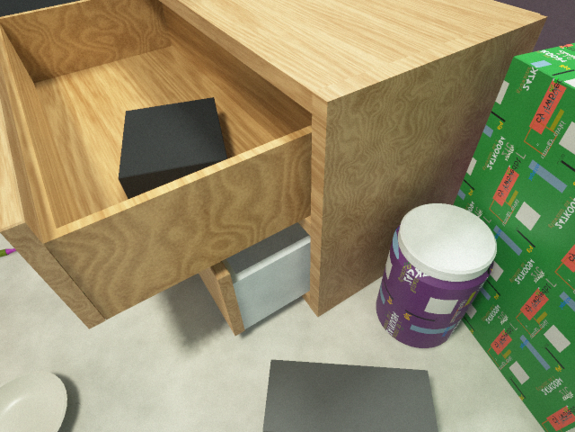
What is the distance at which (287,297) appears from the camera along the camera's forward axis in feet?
1.351

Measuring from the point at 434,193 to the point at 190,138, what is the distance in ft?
0.864

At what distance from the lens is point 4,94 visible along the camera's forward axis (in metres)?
0.316

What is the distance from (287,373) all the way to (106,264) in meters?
0.182

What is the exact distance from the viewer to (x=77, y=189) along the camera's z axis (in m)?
0.372

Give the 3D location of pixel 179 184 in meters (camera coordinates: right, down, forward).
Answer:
(-0.070, -0.021, 0.239)

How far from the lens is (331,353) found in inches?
15.66

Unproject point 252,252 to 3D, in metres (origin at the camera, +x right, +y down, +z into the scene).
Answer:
(-0.044, 0.046, 0.470)

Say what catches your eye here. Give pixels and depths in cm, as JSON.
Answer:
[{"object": "box", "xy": [169, 144], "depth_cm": 37.0}, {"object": "jar", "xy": [433, 274], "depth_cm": 30.7}]

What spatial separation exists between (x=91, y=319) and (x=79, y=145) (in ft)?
0.808

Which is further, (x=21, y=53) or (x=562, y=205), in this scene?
(x=21, y=53)

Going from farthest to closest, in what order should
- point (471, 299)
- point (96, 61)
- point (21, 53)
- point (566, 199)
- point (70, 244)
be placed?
point (96, 61), point (21, 53), point (471, 299), point (566, 199), point (70, 244)

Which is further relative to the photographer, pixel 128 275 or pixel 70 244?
pixel 128 275

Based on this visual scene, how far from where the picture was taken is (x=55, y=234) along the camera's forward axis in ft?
0.699

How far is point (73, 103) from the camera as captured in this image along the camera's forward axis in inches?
19.36

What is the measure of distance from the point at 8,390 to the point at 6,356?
5.3 centimetres

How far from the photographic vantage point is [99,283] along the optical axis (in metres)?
0.248

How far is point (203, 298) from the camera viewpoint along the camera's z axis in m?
0.451
